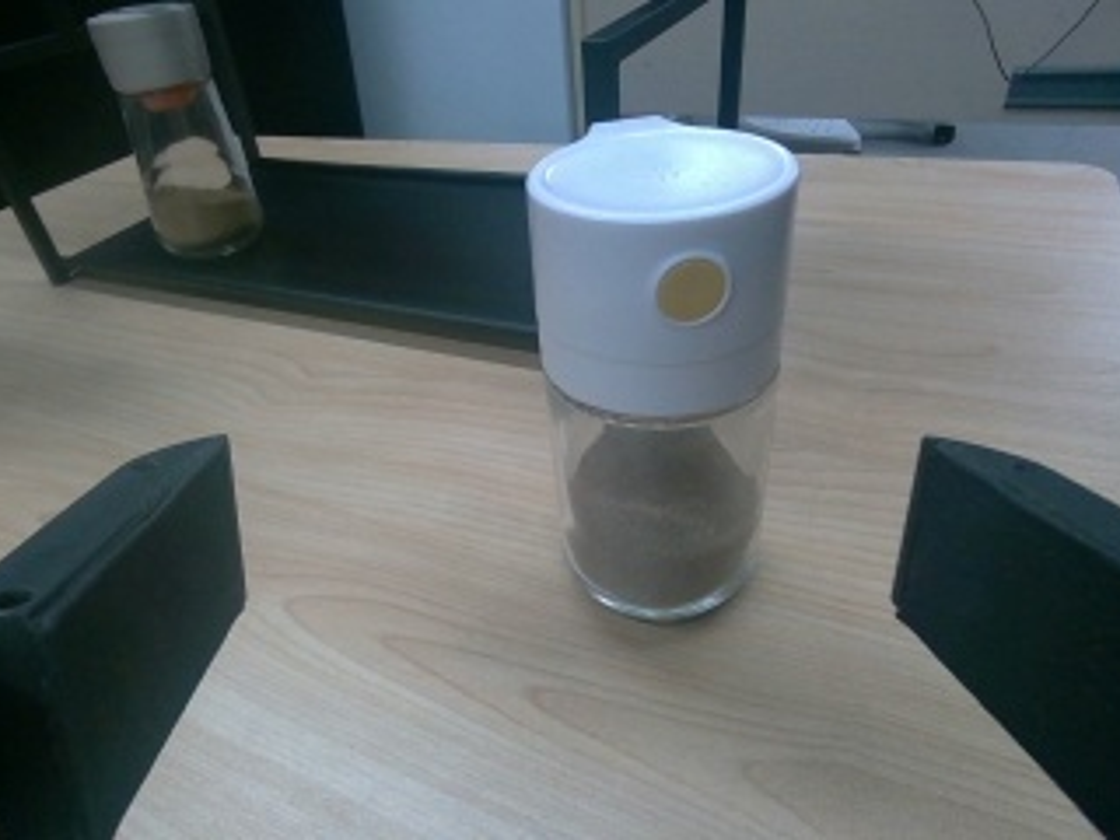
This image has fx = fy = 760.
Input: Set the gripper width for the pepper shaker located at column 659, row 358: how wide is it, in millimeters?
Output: 63 mm
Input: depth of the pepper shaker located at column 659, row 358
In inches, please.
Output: 7.4 in
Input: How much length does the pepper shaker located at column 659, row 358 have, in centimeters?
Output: 15.1 cm
